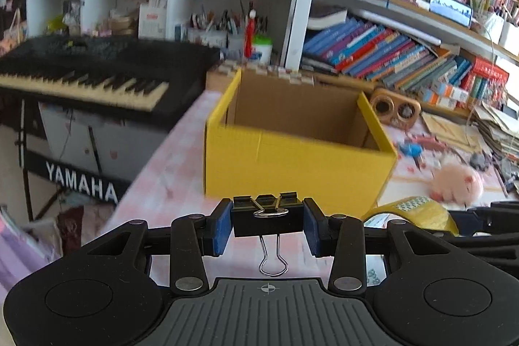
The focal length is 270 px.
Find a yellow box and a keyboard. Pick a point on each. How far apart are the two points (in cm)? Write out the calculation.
Yellow box: pixel (298, 157), depth ≈ 31.8 cm
Keyboard: pixel (87, 70), depth ≈ 61.1 cm
Difference across the image ≈ 57.9 cm
Depth difference = 61.1 - 31.8 = 29.3 cm
Distance = √(difference across the image² + depth difference²) = √(57.9² + 29.3²) = 64.9 cm
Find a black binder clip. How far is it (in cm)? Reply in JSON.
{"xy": [268, 217], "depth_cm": 12.4}
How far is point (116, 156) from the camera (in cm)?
105.8
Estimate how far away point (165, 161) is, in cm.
41.0
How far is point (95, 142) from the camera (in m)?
1.031
